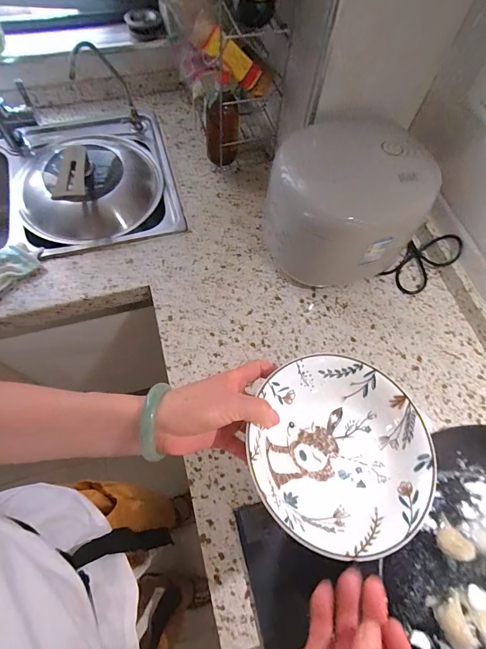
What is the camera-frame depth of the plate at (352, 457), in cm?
33.2
